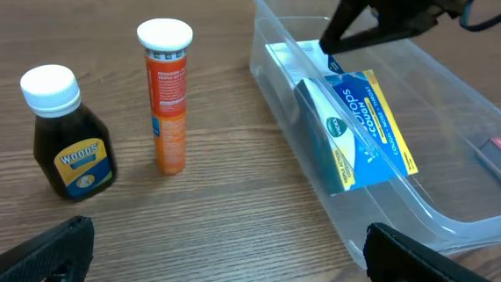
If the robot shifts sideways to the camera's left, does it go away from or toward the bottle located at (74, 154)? Toward
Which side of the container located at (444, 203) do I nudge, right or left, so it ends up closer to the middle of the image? Right
